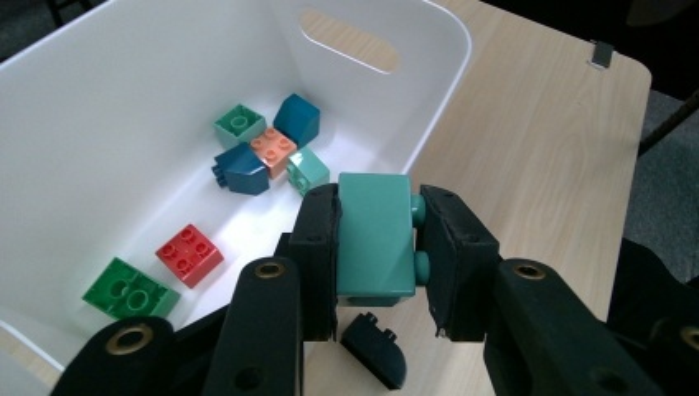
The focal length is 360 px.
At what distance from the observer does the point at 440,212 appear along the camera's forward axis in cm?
7.8

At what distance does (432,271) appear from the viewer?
78mm

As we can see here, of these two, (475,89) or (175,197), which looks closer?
(175,197)

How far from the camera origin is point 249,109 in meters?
0.302

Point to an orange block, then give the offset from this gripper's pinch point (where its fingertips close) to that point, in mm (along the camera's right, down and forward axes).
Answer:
[274,150], offset (-71, -46, 182)

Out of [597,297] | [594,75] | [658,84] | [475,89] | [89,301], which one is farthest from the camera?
[658,84]

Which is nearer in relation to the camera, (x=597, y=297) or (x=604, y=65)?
(x=597, y=297)

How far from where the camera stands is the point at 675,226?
1057 mm

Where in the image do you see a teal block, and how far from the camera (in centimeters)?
[375,236], 8.3 centimeters

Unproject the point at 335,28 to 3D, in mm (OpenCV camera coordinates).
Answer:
(-16, -201, 423)

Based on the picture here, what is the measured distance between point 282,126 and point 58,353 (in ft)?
0.708

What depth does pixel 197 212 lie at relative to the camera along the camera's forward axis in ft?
0.950

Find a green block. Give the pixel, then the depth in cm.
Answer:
[131, 291], 23.3 cm

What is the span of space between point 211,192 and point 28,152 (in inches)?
4.94

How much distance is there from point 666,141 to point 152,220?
5.196ft

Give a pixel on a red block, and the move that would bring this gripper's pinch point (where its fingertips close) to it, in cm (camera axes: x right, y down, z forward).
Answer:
(190, 253), offset (-12.2, 3.1, 13.9)

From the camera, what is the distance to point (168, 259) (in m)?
0.248

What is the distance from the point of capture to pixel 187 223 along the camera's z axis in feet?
0.931

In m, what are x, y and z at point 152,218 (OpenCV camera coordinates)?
(-0.155, 0.016, 0.281)

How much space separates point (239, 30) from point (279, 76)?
0.171 feet

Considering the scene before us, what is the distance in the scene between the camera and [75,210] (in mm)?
225
